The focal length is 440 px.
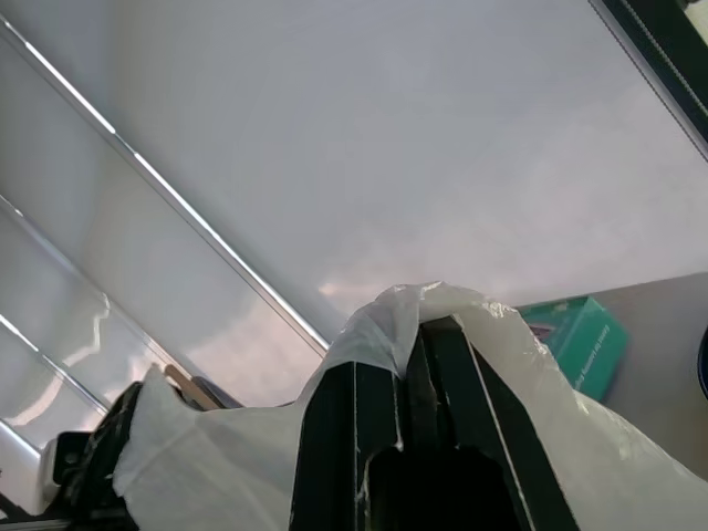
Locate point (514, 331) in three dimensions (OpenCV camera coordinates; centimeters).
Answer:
(4.0, 1.6, 10.5)

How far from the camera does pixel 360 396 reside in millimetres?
69

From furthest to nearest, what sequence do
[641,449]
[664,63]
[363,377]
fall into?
[664,63], [641,449], [363,377]

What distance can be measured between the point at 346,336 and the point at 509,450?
1.44 inches

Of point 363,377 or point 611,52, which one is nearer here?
point 363,377

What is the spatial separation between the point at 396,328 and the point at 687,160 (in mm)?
649

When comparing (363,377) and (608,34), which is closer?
(363,377)

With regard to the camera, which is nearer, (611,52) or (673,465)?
(673,465)

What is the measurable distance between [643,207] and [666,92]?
175mm

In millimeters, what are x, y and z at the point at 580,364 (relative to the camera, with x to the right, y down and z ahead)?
(240, 103, 452)

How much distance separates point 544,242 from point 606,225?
10.5 centimetres

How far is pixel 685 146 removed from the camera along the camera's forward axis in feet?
1.79

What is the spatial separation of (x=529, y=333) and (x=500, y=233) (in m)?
0.72

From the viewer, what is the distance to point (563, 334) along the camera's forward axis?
1.521 feet

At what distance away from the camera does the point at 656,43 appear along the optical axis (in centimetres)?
47.4

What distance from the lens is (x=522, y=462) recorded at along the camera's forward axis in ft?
0.20

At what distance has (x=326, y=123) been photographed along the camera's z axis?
83.2cm

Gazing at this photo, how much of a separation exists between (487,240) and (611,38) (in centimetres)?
37.2

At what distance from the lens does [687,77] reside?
1.568 feet

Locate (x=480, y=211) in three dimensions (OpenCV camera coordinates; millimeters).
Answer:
(236, -97, 785)

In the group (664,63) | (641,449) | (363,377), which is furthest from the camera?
(664,63)

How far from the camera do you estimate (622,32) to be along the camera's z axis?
49.7 centimetres

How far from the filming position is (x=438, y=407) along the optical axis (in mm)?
70
